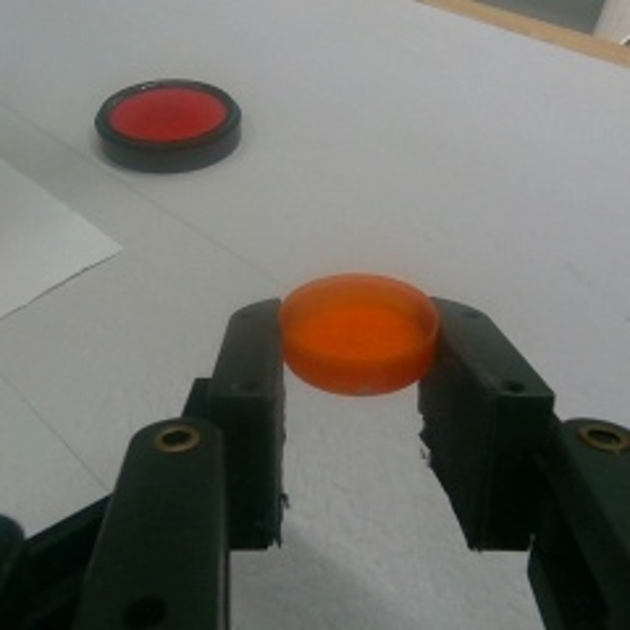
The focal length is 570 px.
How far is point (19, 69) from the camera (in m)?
0.33
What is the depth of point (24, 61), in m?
0.34
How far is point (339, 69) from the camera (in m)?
0.34
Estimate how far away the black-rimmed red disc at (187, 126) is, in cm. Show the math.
Actual span ~ 6.4 cm
Opposite edges: (98, 126), (237, 126)
Span in the image = 237 - 98 = 139 px
Distance = focal length * actual span / span in the image = 570 * 6.4 / 139 = 26.2 cm
